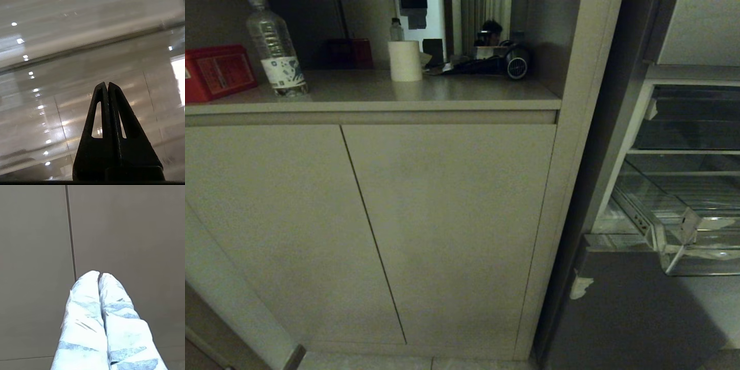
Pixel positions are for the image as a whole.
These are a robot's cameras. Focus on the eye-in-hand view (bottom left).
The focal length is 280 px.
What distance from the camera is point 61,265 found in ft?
2.21

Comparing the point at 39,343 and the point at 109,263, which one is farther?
the point at 39,343

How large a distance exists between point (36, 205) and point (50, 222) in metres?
0.05

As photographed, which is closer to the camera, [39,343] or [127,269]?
[127,269]

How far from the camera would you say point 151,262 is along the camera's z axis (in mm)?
702

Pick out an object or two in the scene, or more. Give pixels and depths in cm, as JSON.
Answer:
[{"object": "cabinet doors", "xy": [64, 225], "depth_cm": 60.3}]

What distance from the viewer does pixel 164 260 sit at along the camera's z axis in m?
0.70

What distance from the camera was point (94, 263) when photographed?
68.2 centimetres

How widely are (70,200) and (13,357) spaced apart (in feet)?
1.88

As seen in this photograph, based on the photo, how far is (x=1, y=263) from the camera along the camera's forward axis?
0.64 meters

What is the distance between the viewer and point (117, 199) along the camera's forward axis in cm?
58.0

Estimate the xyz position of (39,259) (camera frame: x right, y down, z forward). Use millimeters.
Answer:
(-126, -40, 653)

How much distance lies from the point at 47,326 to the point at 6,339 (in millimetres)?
136

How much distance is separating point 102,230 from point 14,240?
0.631 ft

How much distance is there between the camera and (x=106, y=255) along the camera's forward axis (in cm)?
67.3

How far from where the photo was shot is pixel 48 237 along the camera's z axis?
0.62 meters

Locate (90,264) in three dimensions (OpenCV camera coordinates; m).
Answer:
(-0.007, -0.030, 0.682)
